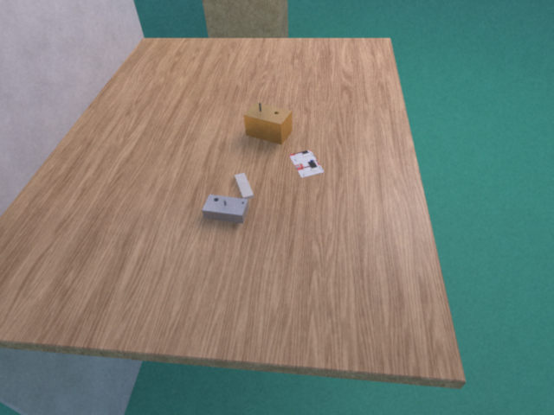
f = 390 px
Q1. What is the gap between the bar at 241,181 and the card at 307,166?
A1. 115 mm

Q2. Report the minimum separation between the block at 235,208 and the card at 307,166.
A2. 140 mm

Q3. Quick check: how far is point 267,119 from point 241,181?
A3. 175 mm

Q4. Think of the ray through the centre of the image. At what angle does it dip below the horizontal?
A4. 46 degrees

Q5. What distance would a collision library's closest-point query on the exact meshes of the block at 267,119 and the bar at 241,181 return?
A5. 132 mm

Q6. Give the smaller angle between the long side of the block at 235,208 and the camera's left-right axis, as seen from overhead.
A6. 12 degrees

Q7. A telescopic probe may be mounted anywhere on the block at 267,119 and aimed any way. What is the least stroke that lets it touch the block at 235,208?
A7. 217 mm

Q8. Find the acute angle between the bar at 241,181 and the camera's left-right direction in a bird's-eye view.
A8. 72 degrees

